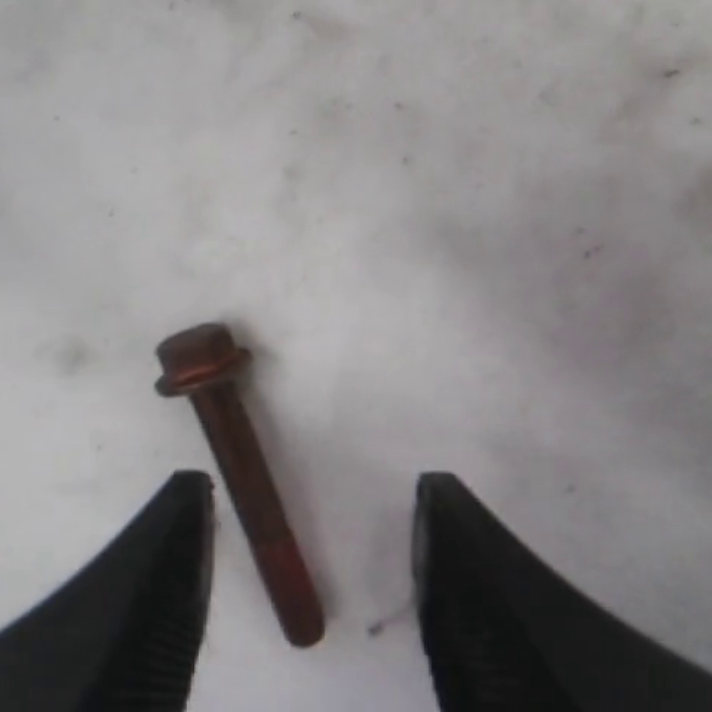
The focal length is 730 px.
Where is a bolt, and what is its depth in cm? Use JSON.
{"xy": [202, 359], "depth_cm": 14.3}
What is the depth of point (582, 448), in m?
0.15
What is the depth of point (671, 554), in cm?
15.3
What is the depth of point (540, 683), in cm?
6.5
